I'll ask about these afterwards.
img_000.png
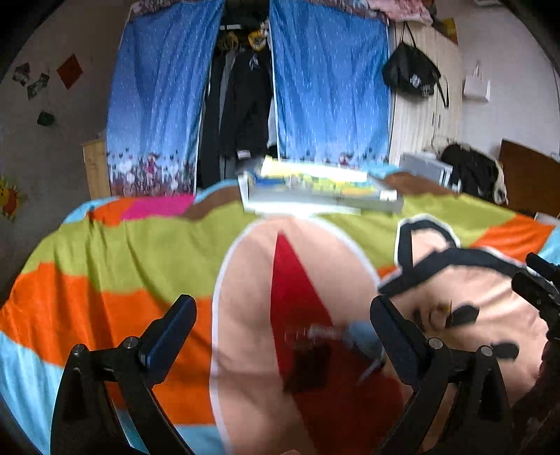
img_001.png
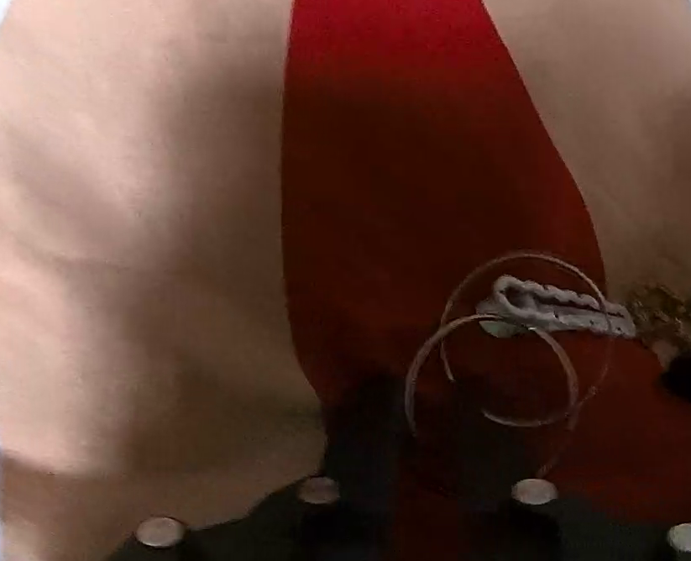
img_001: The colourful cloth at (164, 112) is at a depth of 10.4 cm.
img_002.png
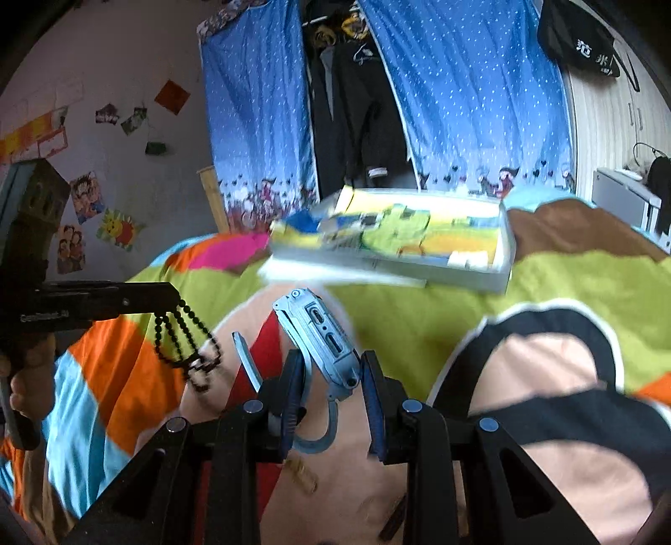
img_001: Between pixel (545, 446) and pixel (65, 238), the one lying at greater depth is pixel (545, 446).
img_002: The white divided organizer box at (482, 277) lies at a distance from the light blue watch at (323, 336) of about 20.8 cm.
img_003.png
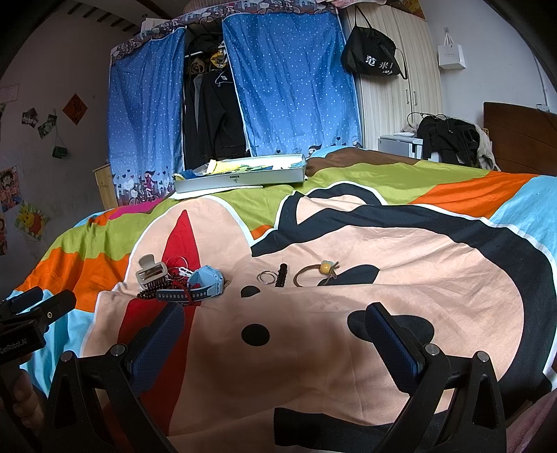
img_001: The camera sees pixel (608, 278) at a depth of 14.4 cm.
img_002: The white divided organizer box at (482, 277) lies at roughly 24.0 cm from the camera.
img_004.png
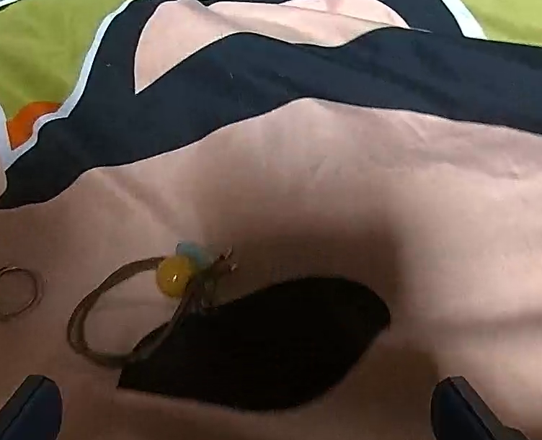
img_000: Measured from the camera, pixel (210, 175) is 108.1 cm away.
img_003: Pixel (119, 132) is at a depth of 101.6 cm.
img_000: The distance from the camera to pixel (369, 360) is 22.0 cm.
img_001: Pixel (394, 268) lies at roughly 12.2 cm from the camera.
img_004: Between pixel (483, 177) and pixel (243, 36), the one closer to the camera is pixel (483, 177).
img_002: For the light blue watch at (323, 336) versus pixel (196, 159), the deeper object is pixel (196, 159).
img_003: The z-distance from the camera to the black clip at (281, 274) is 34.1 cm.
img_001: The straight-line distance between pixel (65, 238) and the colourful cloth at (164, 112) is 3.4 cm.
